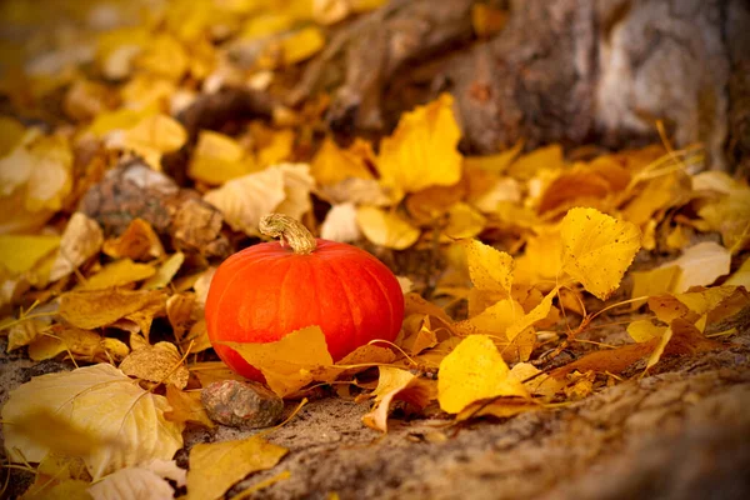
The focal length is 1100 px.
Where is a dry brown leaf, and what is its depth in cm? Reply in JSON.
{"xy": [105, 305], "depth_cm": 77.7}
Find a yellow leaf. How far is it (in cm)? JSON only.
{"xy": [288, 359], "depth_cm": 65.0}
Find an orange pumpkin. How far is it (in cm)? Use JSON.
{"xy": [300, 294], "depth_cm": 68.8}
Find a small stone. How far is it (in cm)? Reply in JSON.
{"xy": [241, 404], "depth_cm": 65.4}
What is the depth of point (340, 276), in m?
0.704
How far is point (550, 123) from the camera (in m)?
1.121
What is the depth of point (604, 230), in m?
0.675
